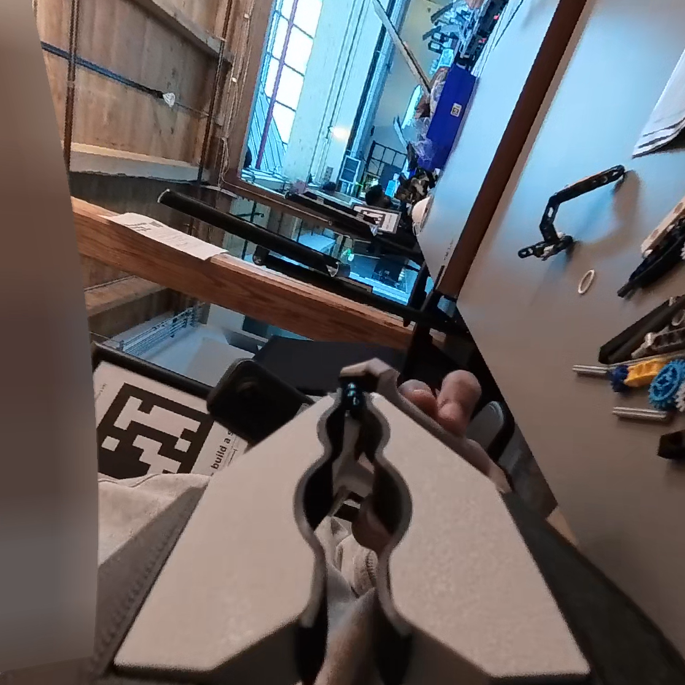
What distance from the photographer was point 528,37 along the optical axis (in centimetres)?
93.3

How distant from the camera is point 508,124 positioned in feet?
2.534

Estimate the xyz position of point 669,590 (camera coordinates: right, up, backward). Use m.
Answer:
(0.118, -0.090, -0.160)

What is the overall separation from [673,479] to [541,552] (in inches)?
5.84

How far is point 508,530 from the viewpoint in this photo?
8.0cm

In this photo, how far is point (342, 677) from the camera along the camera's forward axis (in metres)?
0.208

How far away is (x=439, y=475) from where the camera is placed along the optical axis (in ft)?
0.310

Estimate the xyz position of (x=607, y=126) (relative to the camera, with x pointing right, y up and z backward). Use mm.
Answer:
(216, 166, -439)

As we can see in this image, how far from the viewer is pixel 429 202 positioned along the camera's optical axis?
6.160ft

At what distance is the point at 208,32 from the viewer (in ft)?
18.824

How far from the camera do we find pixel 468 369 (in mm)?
1125

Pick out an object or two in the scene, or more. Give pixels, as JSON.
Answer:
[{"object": "small black pin", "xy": [351, 392]}]

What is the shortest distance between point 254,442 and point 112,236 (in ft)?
6.608
